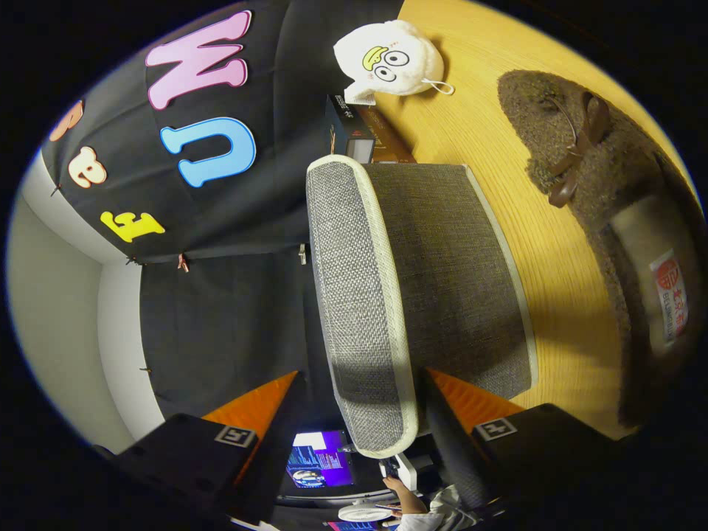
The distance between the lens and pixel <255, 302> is 1081 mm.
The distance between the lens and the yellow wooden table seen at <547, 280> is 163 mm.
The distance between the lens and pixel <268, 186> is 839 mm.
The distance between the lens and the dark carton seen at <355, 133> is 289 mm.
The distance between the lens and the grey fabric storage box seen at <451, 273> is 174 mm.
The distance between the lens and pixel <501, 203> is 205 mm.
